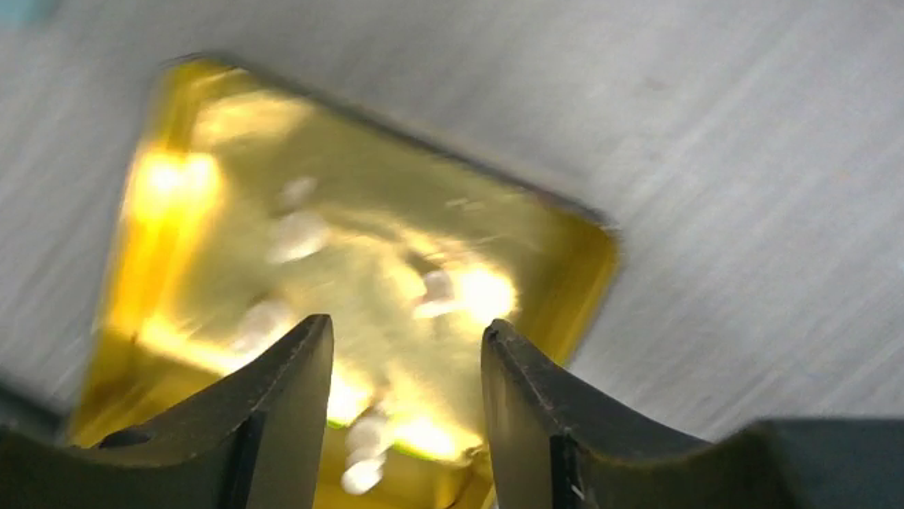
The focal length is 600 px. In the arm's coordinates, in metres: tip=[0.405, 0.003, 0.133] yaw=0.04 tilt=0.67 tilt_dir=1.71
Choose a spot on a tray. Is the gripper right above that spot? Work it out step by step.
Tray: pixel (302, 213)
Spot straight below the gripper: (426, 246)
Gap right in the image ≈ -0.054 m
Gap up in the image ≈ 0.014 m
Image right, in the arm's axes = (cos(yaw), sin(yaw)) = (cos(0.04), sin(0.04)) = (0.999, 0.040)
Image up, in the arm's axes = (-sin(yaw), cos(yaw)) = (-0.040, 0.999)
Move = gap right * image right + gap up * image up = -0.054 * (0.999, 0.040) + 0.014 * (-0.040, 0.999) = (-0.055, 0.012) m
Target = tip + move = (0.405, 0.003) + (-0.055, 0.012) = (0.350, 0.015) m
Length of the move = sqrt((-0.055)^2 + 0.012^2) = 0.056 m
Lined up (within 0.02 m)? 0.056 >= 0.02, so no
